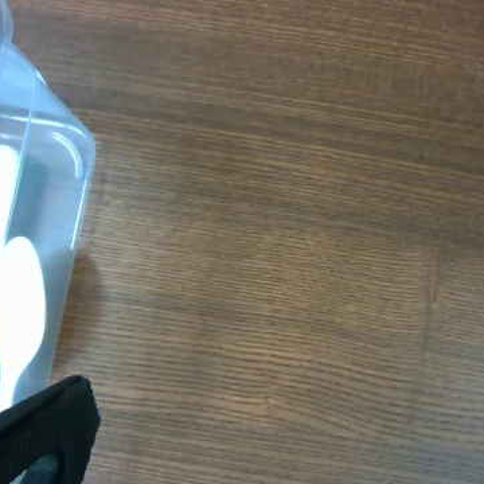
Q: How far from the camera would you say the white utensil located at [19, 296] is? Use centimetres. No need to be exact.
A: 20 cm
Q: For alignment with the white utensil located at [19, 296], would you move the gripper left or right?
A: left
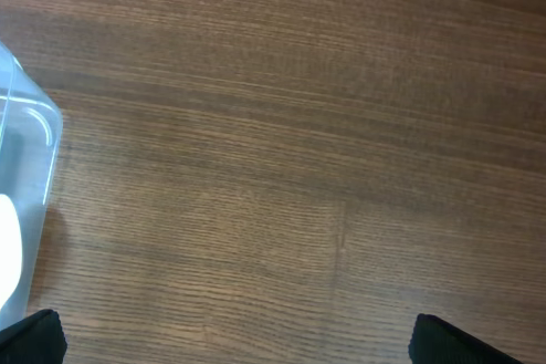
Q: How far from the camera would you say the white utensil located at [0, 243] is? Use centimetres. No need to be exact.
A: 20 cm
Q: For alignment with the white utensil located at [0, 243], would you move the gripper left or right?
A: left
